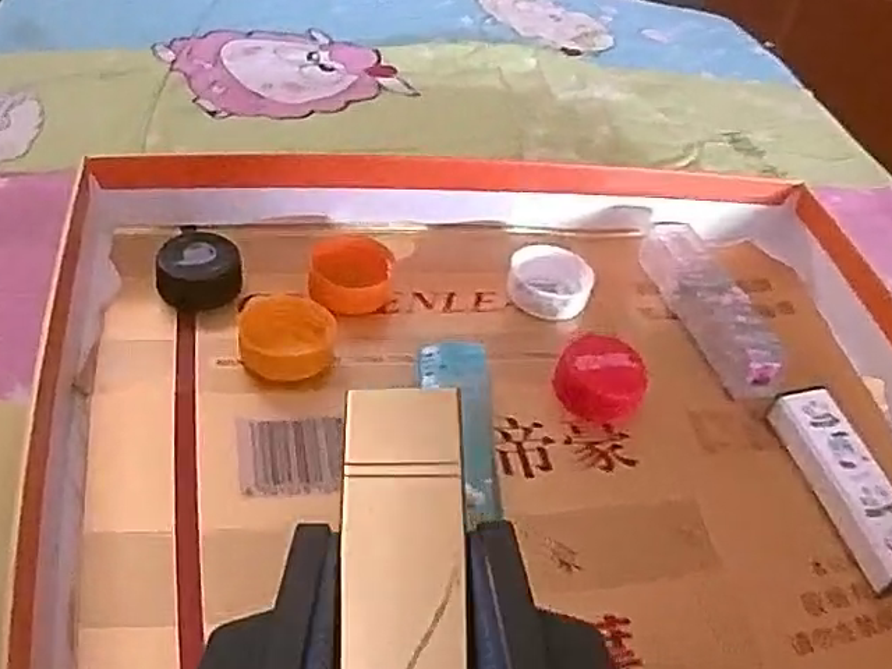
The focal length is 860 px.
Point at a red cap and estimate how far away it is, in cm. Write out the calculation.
Position in the image: (598, 375)
Edge pixels: (556, 364), (644, 393)
Size in the image = sqrt((644 - 556)^2 + (393 - 364)^2) = 93 px
True size ≈ 3.0 cm
Distance = focal length * true size / size in the image = 860 * 3.0 / 93 = 27.7 cm
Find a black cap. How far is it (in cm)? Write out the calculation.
Position in the image: (195, 268)
Edge pixels: (155, 270), (241, 270)
Size in the image = 241 - 155 = 86 px
True size ≈ 2.9 cm
Distance = focal length * true size / size in the image = 860 * 2.9 / 86 = 29.0 cm
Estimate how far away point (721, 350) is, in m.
0.288
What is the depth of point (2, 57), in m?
0.409
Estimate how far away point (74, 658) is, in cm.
18.4
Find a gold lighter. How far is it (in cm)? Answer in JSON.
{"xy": [404, 620], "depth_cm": 10.9}
